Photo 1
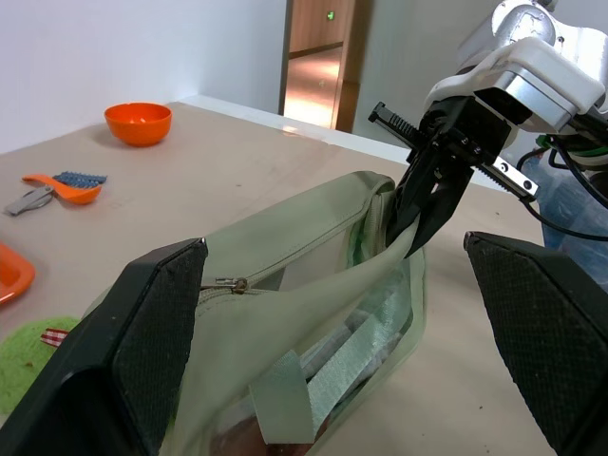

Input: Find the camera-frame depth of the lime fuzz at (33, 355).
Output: About 28.0 centimeters.
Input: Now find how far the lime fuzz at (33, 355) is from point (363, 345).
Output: 25.0 centimeters
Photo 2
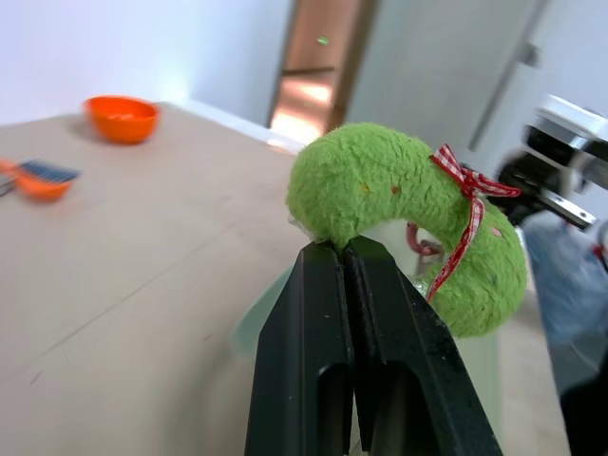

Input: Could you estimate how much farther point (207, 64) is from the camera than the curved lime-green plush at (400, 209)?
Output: Point (207, 64) is 77.6 centimeters farther back.
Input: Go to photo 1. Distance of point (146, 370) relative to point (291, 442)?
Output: approx 16.2 centimeters
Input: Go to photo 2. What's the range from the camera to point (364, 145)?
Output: Approximately 10.0 centimeters.
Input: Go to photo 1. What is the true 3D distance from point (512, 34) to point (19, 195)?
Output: That's roughly 55.6 centimeters.
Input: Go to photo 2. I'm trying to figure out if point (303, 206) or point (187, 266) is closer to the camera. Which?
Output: Closer: point (303, 206)
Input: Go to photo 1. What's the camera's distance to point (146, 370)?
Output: Point (146, 370) sits about 6.6 centimeters away.
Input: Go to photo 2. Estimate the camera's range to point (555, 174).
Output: That's 28.1 centimeters.
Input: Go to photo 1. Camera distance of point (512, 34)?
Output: About 23.0 centimeters from the camera.
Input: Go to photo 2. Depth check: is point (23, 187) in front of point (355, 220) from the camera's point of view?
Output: no
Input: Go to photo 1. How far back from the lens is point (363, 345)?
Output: 27.3 centimeters.
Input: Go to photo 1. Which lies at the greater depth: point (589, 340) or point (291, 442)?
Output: My answer is point (291, 442).
